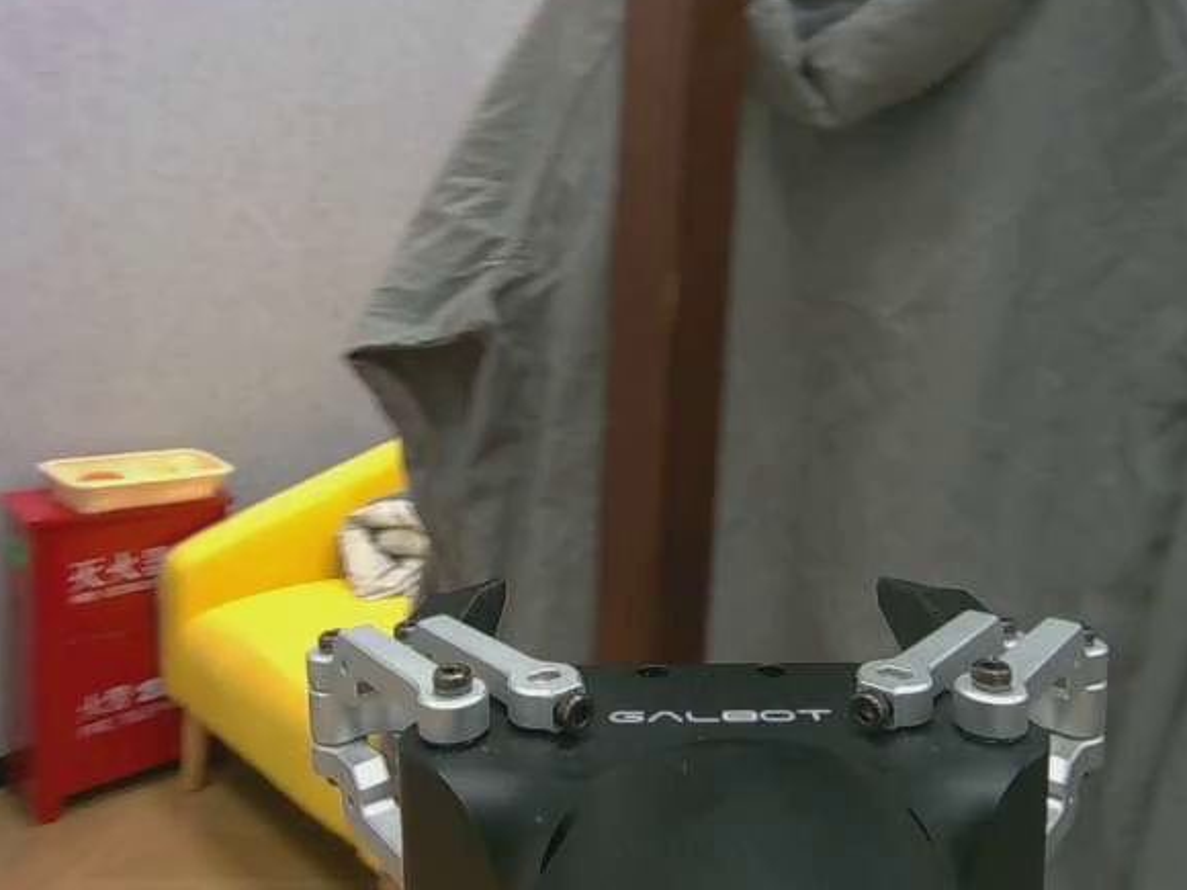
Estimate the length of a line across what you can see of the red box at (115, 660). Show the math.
Real size ~ 50.2 cm
Endpoints: (115, 512), (115, 780)
Apparent size = 780 - 512 = 268 px
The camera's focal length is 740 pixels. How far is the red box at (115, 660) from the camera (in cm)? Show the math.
Depth = focal length * real size / apparent size = 740 * 50.2 / 268 = 138.6 cm
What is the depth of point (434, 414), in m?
0.603
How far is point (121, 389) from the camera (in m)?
1.394
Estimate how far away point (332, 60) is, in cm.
155.8
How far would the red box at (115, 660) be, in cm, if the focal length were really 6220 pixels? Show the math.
Depth = focal length * real size / apparent size = 6220 * 50.2 / 268 = 1165.1 cm
